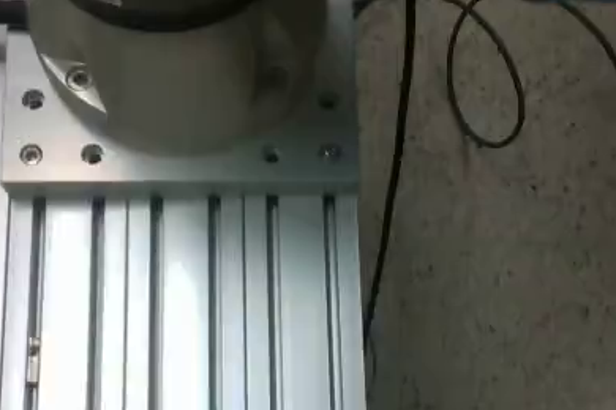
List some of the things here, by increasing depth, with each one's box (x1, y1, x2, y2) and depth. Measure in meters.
small metal nut: [65, 65, 93, 91], 0.468 m
small metal nut: [21, 144, 43, 166], 0.487 m
small metal nut: [319, 144, 343, 164], 0.494 m

